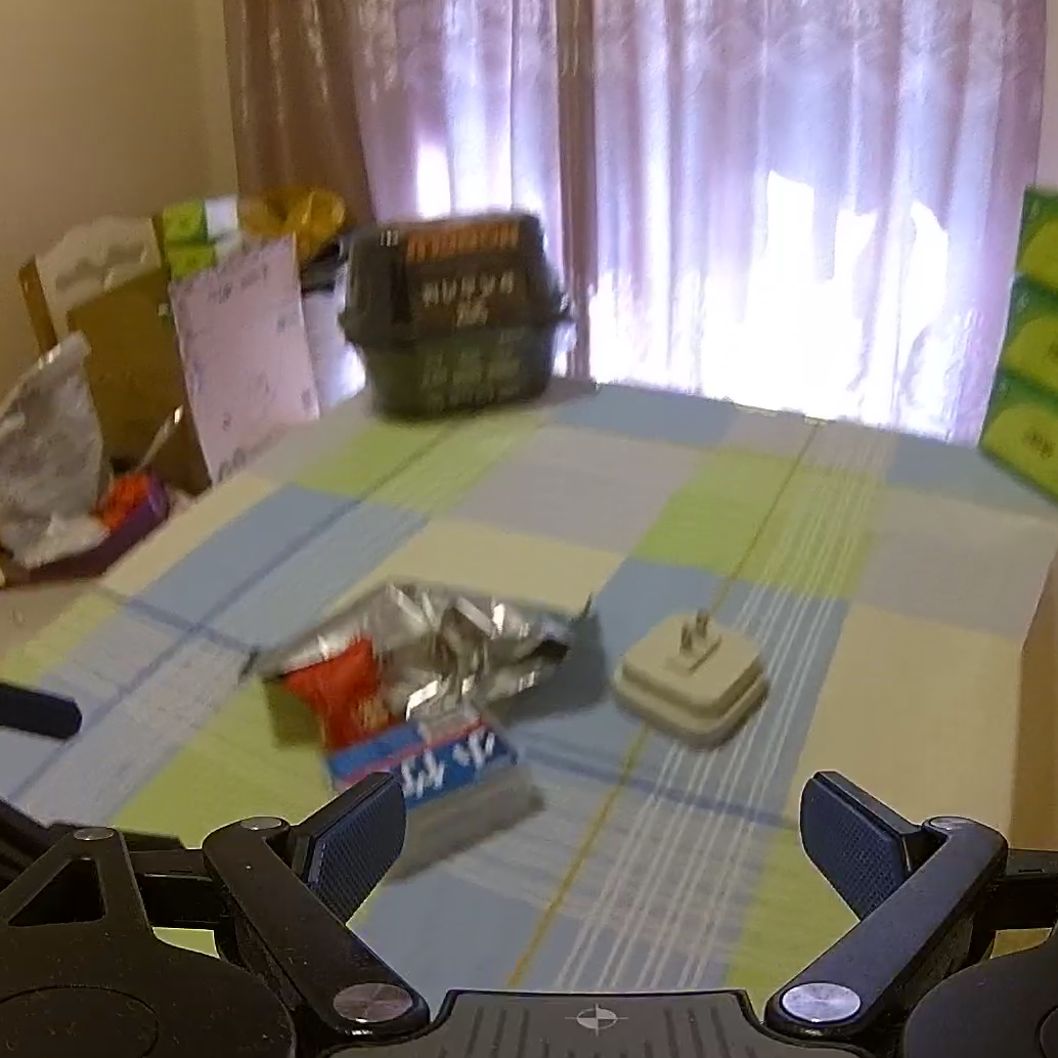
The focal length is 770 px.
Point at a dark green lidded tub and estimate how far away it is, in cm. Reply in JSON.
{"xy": [455, 321], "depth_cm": 60.2}
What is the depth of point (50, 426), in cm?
94.4
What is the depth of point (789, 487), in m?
0.56
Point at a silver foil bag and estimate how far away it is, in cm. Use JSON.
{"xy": [466, 654], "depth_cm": 37.6}
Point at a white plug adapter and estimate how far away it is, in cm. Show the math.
Location: (693, 685)
Opposite edges: (636, 642), (752, 712)
Span in the image = sqrt((752 - 636)^2 + (712 - 642)^2) = 135 px
True span ≈ 6.7 cm
Distance = focal length * true span / span in the image = 770 * 6.7 / 135 = 38.2 cm
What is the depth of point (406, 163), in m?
1.44
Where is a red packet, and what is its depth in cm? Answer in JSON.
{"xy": [338, 695], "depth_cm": 33.5}
